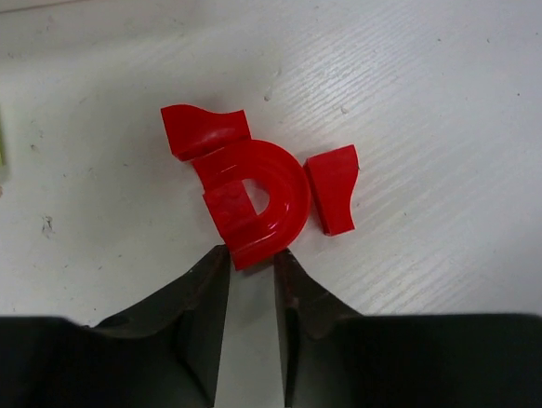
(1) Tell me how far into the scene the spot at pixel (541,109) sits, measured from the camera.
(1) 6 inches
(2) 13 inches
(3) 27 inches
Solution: (1)
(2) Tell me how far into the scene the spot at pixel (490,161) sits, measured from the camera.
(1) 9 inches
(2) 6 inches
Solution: (2)
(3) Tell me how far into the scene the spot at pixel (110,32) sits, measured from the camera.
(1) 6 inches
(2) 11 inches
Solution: (1)
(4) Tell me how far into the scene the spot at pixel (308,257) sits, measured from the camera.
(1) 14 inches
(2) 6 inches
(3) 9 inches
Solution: (2)
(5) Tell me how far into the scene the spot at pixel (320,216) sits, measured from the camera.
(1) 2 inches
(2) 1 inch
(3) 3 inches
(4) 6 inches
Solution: (4)
